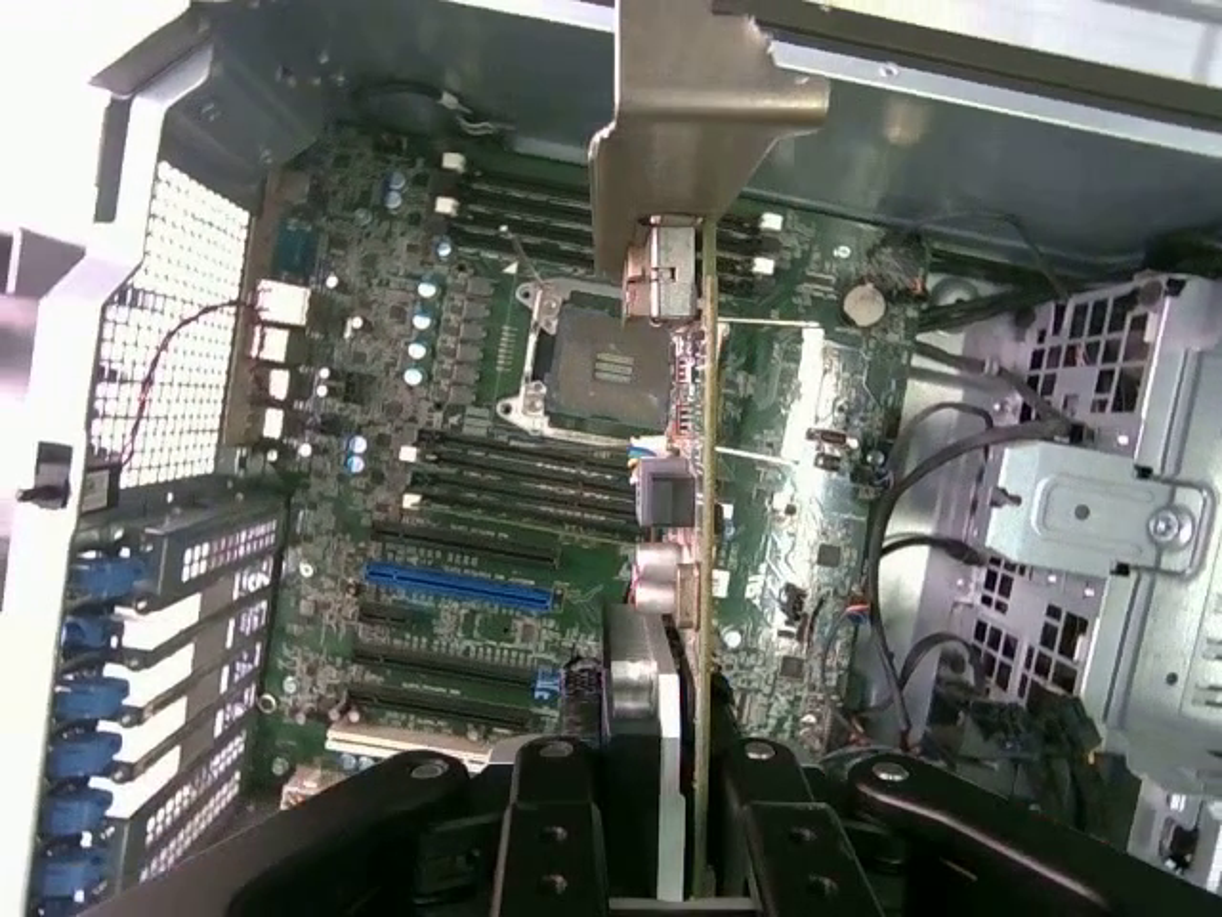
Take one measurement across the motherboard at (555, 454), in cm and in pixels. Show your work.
Real size: about 29.5 cm
Edges: (273, 451), (886, 458)
Size in pixels = sqrt((886 - 273)^2 + (458 - 451)^2) = 613 px
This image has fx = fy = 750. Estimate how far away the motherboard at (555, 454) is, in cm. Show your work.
Depth = focal length * real size / size in pixels = 750 * 29.5 / 613 = 36.1 cm
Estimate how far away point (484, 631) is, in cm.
36.7
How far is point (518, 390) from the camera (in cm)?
35.9
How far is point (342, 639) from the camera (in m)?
0.37
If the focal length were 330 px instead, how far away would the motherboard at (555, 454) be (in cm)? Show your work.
Depth = focal length * real size / size in pixels = 330 * 29.5 / 613 = 15.9 cm
